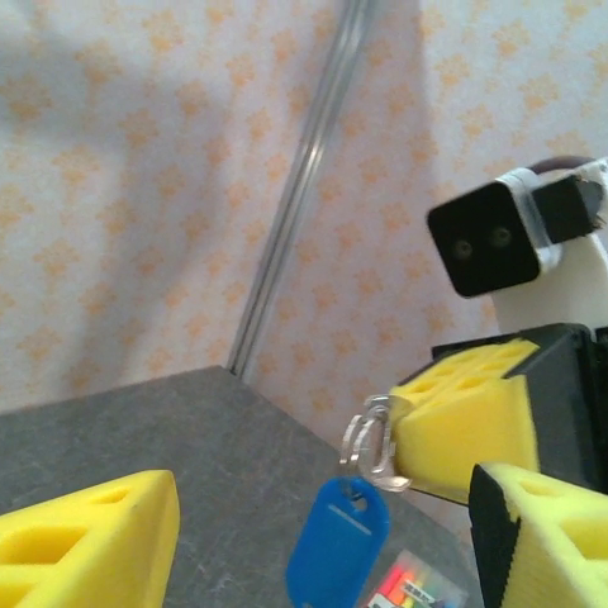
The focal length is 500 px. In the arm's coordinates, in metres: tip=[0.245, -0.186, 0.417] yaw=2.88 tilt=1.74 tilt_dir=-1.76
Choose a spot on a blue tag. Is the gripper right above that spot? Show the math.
Blue tag: pixel (336, 544)
Where the gripper would land: below the picture
Error right in the picture ≈ 0.015 m
Error up in the picture ≈ 0.032 m
Picture right, in the arm's axes = (cos(yaw), sin(yaw)) = (cos(2.88), sin(2.88)) = (-0.966, 0.259)
Picture up, in the arm's axes = (-sin(yaw), cos(yaw)) = (-0.259, -0.966)
Move = error right * picture right + error up * picture up = 0.015 * (-0.966, 0.259) + 0.032 * (-0.259, -0.966) = (-0.023, -0.027) m
Goal = tip + move = (0.245, -0.186) + (-0.023, -0.027) = (0.222, -0.213) m
Distance to move = sqrt((-0.023)^2 + (-0.027)^2) = 0.035 m
Lined up (within 0.02 m)? 0.035 >= 0.02, so no
